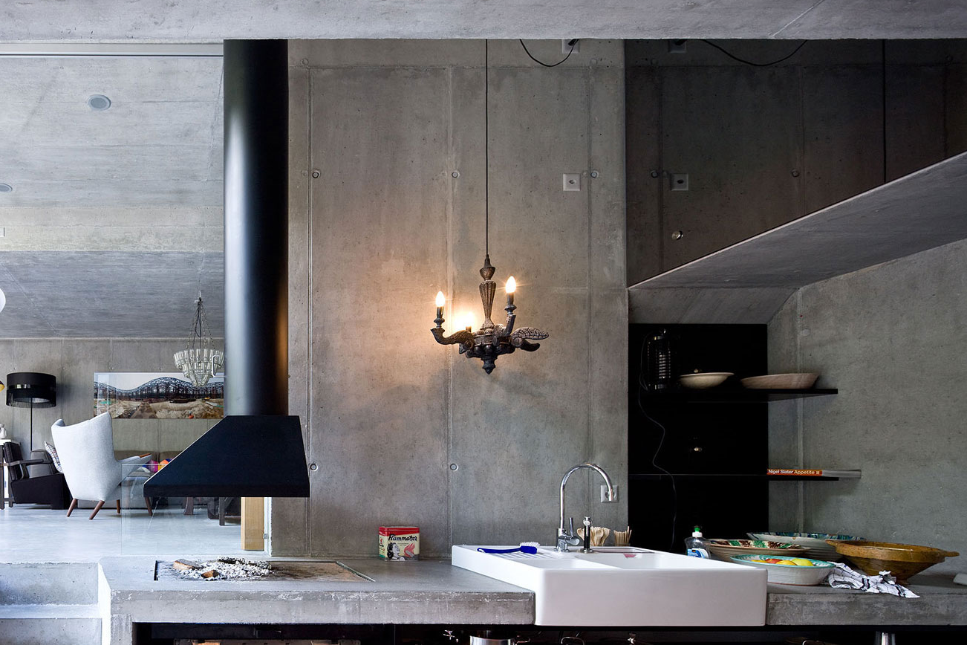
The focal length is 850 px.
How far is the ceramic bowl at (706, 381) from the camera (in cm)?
489.1
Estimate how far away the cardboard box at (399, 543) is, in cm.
460.2
